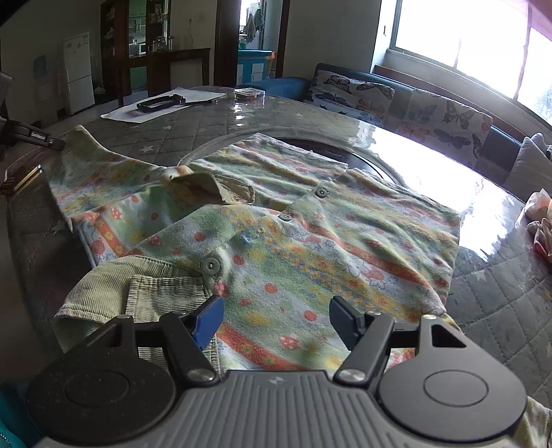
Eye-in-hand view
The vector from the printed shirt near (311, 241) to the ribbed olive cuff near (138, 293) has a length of 15 cm.
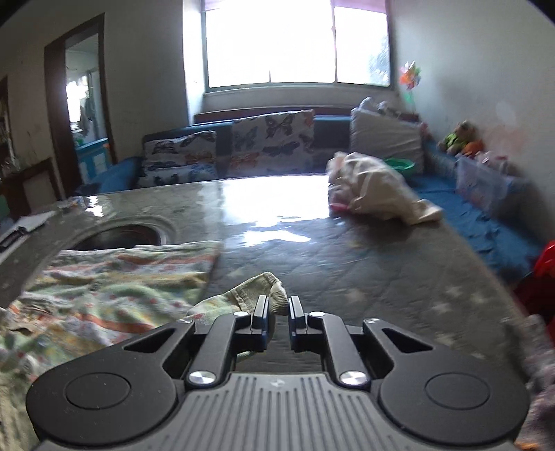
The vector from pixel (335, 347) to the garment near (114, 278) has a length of 33 cm.
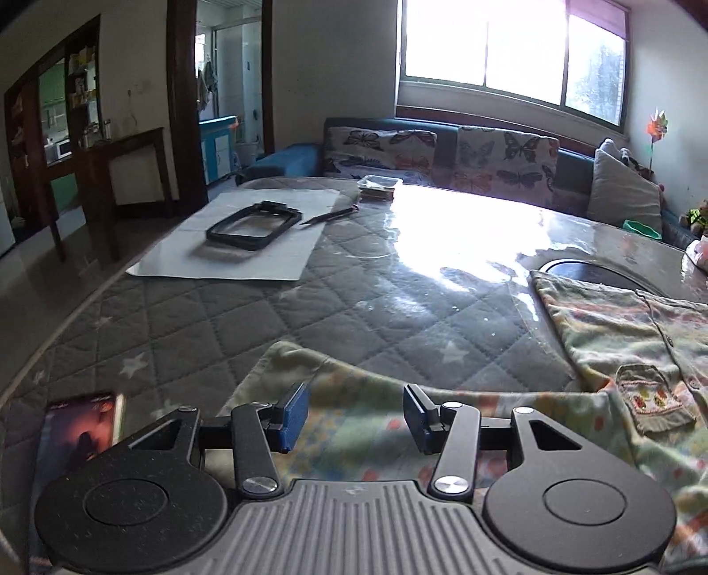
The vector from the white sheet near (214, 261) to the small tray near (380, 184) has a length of 31 cm.
